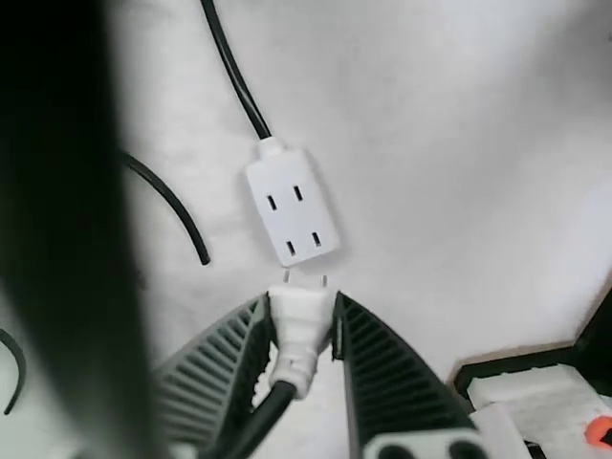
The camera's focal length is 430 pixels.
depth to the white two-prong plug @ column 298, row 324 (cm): 12
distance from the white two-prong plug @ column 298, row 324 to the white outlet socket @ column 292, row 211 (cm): 8
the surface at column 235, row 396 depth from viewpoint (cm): 9
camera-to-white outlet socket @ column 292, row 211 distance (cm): 19
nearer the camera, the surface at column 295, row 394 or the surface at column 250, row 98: surface at column 295, row 394
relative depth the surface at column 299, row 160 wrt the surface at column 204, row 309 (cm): -5
